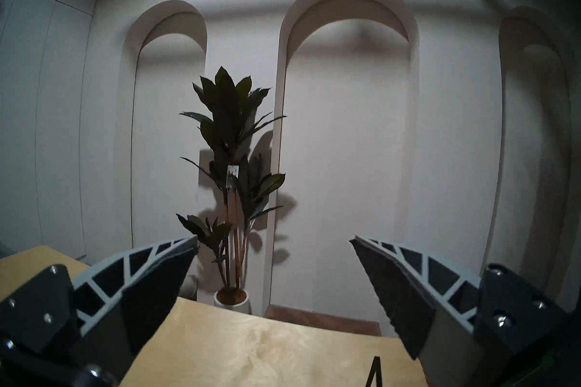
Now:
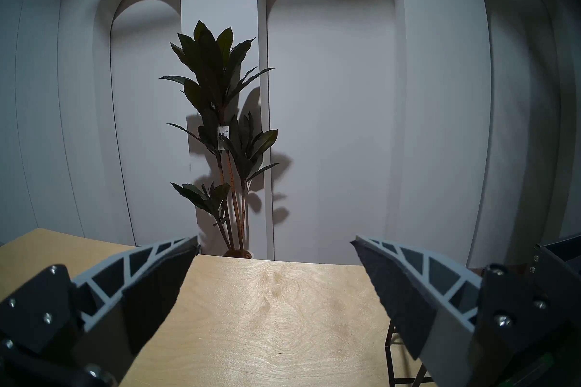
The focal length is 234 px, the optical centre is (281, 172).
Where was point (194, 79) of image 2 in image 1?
[210, 117]
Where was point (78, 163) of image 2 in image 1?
[90, 179]
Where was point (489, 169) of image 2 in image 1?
[495, 228]
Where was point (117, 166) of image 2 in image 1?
[128, 187]
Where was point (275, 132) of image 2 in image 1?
[282, 175]
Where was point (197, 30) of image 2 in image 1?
[218, 75]
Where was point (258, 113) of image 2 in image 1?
[268, 156]
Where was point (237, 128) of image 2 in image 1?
[246, 167]
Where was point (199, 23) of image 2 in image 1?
[221, 69]
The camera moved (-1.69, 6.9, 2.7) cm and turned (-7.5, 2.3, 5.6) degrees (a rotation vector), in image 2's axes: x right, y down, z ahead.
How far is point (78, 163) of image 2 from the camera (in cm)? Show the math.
In image 1: (90, 179)
Lens distortion: too large to triangulate
Estimated depth ≈ 170.4 cm
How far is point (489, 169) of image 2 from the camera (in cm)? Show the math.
In image 1: (495, 228)
Lens distortion: too large to triangulate
Estimated depth ≈ 134.9 cm
